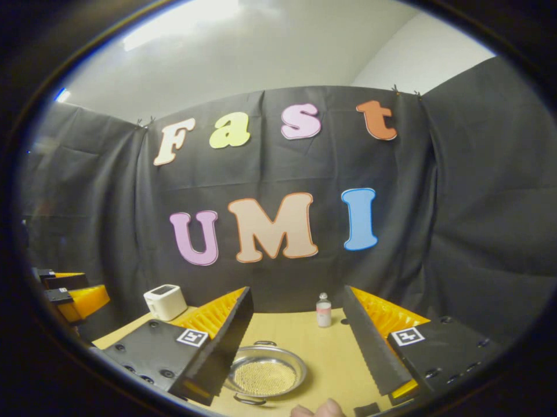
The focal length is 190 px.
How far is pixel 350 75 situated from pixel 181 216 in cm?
200.9

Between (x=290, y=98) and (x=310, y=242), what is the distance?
2.705 feet

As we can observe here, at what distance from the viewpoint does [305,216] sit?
79.0 cm

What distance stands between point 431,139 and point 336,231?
778 millimetres

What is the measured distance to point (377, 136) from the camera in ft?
2.436

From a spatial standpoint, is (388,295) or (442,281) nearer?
(442,281)

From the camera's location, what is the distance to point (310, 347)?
496 mm

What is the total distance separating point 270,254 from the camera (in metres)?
0.810

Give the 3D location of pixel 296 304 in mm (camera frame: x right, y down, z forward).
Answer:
(77, 532, 796)

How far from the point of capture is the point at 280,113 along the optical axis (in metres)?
0.813

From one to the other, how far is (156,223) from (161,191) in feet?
0.595

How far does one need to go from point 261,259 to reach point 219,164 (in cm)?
54.2

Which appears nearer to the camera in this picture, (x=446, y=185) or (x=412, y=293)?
(x=446, y=185)

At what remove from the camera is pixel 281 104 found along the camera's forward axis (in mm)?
816

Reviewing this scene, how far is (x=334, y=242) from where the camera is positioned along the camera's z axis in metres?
0.783

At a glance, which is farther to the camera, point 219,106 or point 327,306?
point 219,106

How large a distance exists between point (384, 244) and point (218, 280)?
2.744 feet

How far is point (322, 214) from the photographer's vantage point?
0.783 meters

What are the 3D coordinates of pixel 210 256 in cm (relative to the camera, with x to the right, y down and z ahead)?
(-34.0, 26.4, 84.4)

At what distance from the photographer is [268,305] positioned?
0.813 metres

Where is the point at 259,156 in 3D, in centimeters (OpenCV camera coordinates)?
(-9.0, -27.0, 81.4)
